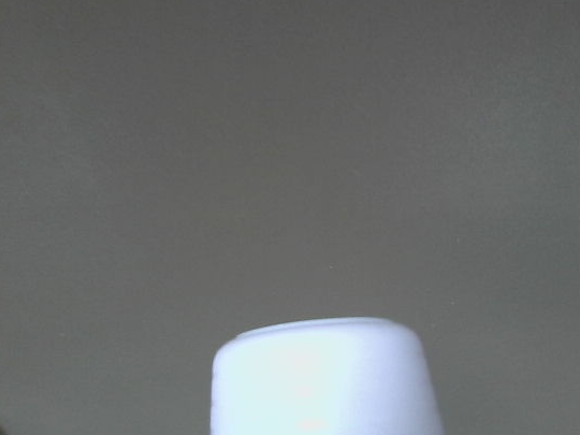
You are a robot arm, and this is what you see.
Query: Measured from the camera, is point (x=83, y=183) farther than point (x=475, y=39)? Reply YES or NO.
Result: YES
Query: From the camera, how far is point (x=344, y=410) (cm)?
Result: 10.8 centimetres
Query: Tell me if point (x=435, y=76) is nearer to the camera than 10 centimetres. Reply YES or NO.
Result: NO
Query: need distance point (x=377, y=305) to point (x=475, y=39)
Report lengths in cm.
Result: 20.9 centimetres
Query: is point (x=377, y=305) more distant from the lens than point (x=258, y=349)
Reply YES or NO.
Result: YES
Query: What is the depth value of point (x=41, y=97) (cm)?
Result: 23.3 centimetres
